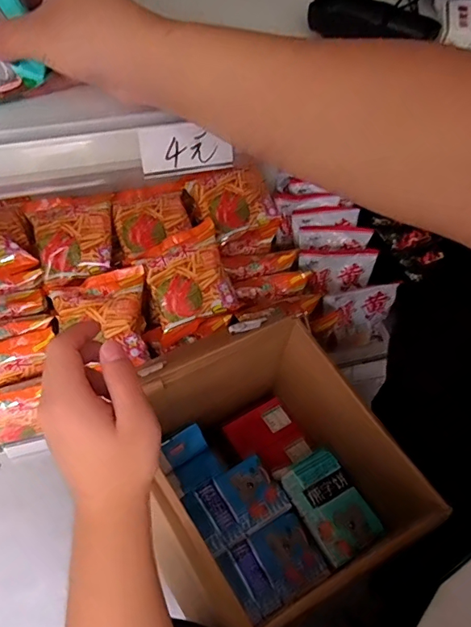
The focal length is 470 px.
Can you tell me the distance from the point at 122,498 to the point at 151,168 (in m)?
0.258

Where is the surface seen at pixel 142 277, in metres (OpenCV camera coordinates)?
(-0.135, -0.051, 0.670)

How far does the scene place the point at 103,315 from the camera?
642 mm

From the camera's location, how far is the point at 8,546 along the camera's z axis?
731mm

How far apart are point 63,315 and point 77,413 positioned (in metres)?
0.375

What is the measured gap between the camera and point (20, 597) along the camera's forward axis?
2.281ft

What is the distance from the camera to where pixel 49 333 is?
0.672m

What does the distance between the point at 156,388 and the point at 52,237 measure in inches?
12.55

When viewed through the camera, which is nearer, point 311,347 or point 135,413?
point 135,413

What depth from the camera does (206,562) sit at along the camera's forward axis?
1.410ft

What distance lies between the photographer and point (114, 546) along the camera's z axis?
11.46 inches

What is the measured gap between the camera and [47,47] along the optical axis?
0.316 meters

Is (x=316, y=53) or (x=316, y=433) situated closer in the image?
(x=316, y=53)

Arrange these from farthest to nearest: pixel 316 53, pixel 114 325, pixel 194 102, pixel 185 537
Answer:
pixel 114 325 > pixel 185 537 > pixel 194 102 > pixel 316 53

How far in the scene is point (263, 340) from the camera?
22.68 inches

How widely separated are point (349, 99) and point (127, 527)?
0.304 metres

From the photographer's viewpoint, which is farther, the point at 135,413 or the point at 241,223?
the point at 241,223

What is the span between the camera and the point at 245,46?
0.951 feet

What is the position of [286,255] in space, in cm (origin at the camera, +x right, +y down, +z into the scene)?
(8.3, -9.3, 78.2)

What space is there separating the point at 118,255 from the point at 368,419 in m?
0.461

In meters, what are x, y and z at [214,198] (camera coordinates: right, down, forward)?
(-0.036, -0.187, 0.781)

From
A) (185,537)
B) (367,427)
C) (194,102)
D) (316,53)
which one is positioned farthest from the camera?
(367,427)

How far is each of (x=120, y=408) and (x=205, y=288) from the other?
0.392 metres
